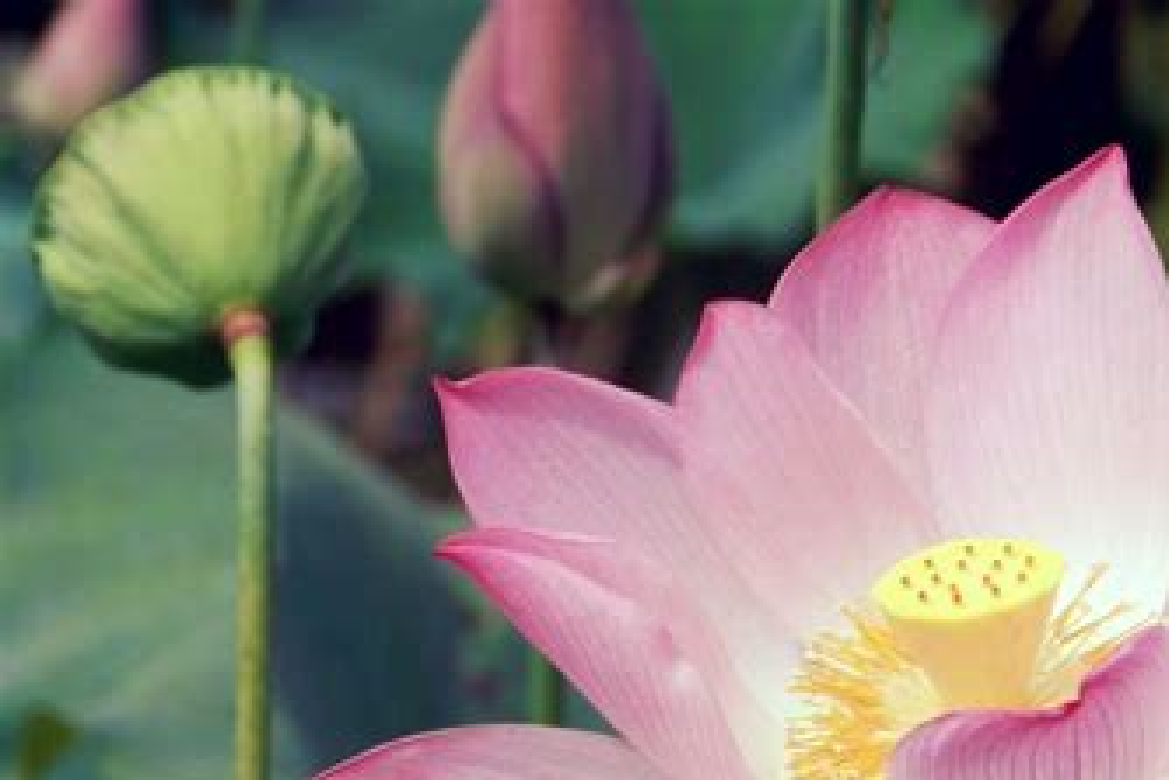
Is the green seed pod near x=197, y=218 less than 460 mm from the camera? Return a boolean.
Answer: False
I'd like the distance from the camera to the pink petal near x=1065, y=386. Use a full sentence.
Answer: The pink petal near x=1065, y=386 lies at roughly 956 mm from the camera.
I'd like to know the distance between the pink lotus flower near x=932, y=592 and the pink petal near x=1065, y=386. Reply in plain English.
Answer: Straight-line distance, the pink lotus flower near x=932, y=592 to the pink petal near x=1065, y=386: 51 mm.
